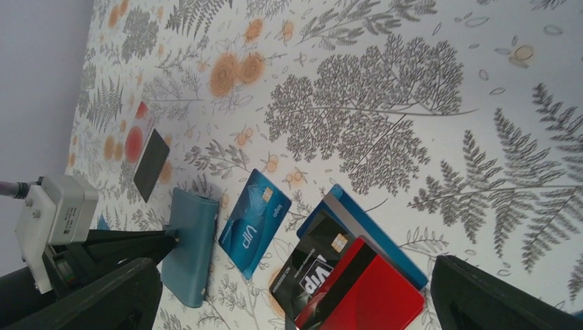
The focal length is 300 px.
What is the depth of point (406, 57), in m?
0.19
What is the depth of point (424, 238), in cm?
17.4
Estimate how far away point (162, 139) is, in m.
0.37
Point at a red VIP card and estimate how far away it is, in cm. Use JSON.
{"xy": [369, 299], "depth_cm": 18.8}
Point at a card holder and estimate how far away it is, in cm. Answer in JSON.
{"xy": [195, 209], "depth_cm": 28.4}
